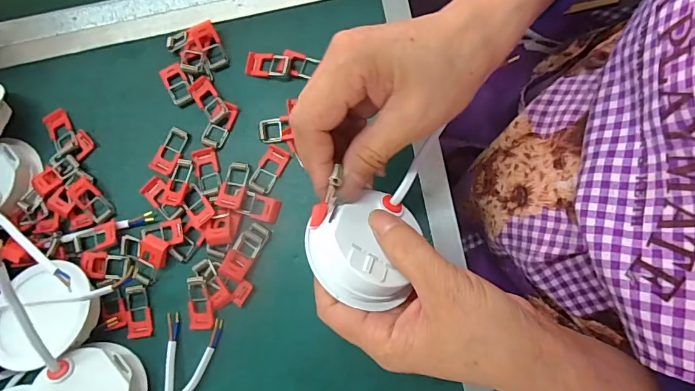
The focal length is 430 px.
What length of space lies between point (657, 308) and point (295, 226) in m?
0.22

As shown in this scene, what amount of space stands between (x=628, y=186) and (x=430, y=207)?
4.78 inches

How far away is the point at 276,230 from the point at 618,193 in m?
0.22

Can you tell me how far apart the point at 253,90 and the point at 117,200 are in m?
0.14

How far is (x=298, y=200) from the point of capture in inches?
12.80

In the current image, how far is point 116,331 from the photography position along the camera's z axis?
0.32m

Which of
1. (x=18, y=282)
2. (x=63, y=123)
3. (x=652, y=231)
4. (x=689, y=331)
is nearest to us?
(x=689, y=331)

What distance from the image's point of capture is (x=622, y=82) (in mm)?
247

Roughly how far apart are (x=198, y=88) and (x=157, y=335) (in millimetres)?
189

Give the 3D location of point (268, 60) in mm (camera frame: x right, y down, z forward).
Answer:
(-62, -107, 341)

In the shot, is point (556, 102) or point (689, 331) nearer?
point (689, 331)

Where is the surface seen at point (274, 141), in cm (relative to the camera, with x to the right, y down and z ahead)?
(-5.6, -4.1, 33.1)

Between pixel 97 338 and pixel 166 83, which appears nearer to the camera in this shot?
pixel 97 338

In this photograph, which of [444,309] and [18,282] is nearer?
[444,309]

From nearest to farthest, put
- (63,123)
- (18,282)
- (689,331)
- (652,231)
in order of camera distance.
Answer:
(689,331), (652,231), (18,282), (63,123)

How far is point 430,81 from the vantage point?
208 mm

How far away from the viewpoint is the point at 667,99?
20.8 centimetres

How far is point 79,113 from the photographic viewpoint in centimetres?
34.6

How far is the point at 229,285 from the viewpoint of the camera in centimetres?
31.5

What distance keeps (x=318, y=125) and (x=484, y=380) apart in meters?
0.15

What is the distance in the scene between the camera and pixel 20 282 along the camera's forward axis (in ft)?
1.00

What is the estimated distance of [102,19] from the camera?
36.4 centimetres

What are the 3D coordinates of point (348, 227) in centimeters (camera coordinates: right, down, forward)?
(0.0, 1.8, 23.4)
